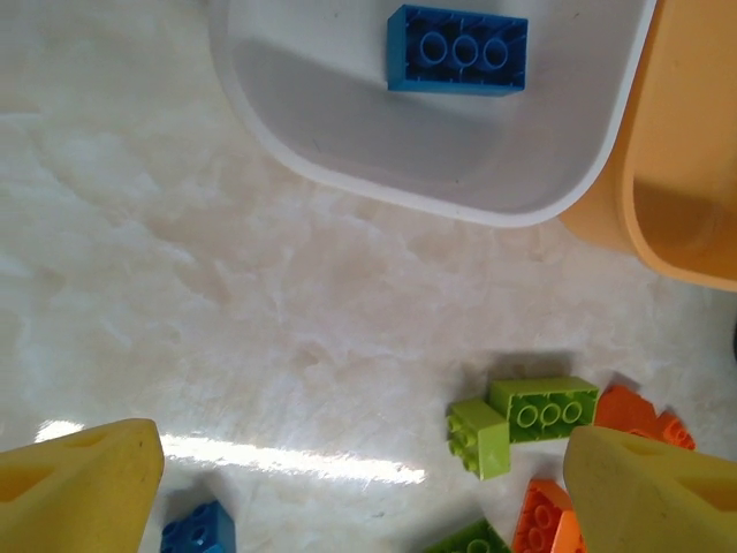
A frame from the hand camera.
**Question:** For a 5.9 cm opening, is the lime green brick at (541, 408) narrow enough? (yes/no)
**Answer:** yes

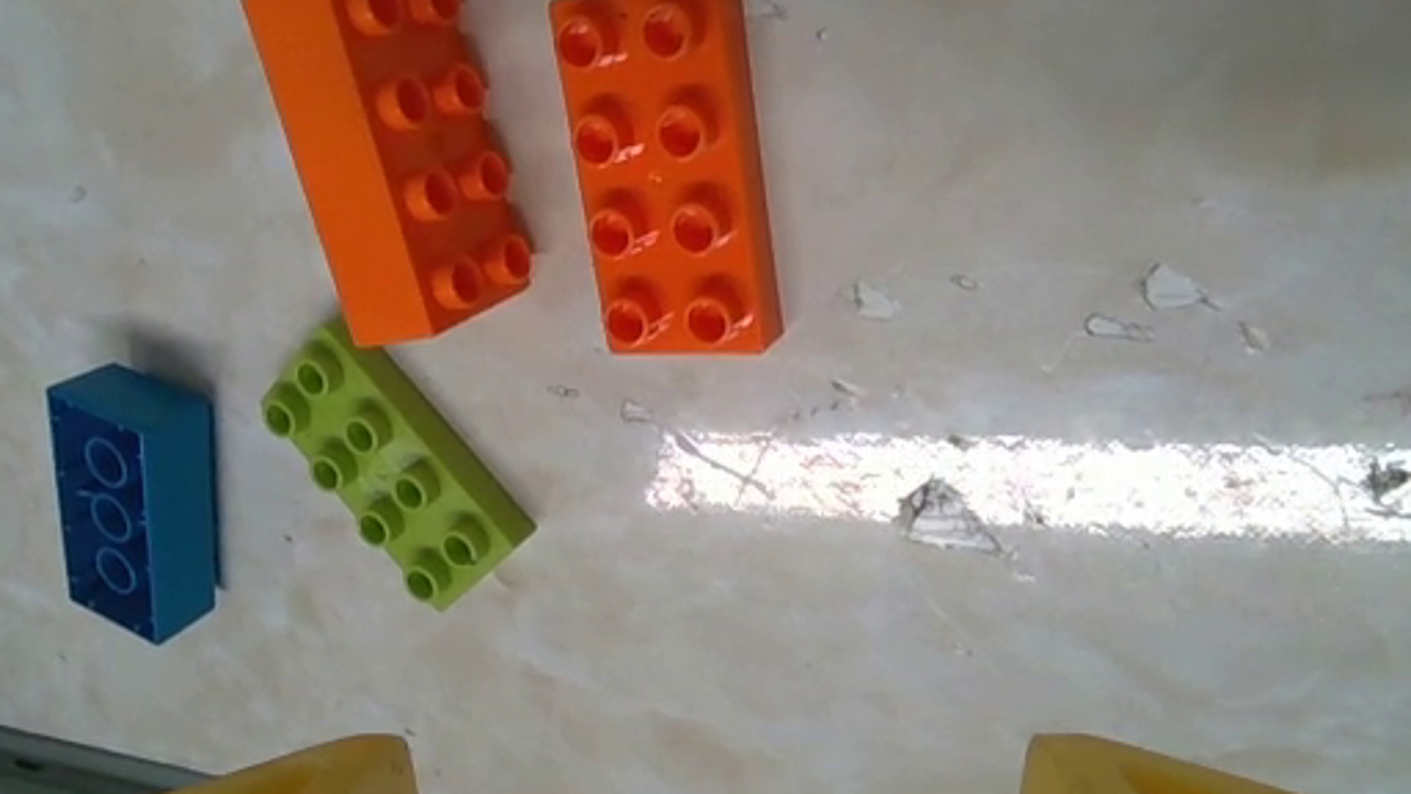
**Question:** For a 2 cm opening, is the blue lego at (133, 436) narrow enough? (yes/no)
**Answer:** no

